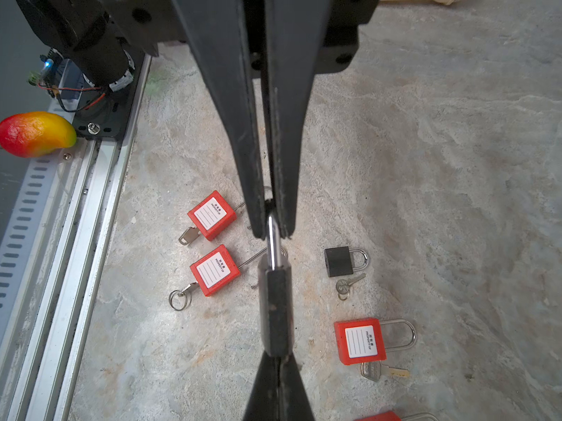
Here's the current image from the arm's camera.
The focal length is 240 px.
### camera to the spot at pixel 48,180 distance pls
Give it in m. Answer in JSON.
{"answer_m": 0.308}

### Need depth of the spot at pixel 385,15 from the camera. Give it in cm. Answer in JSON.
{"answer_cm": 41.5}

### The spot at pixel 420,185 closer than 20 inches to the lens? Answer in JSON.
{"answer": true}

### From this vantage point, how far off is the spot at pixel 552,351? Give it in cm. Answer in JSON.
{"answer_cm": 27.0}

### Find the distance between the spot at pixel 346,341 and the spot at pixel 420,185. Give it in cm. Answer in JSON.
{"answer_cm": 21.3}

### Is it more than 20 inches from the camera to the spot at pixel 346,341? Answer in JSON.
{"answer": false}

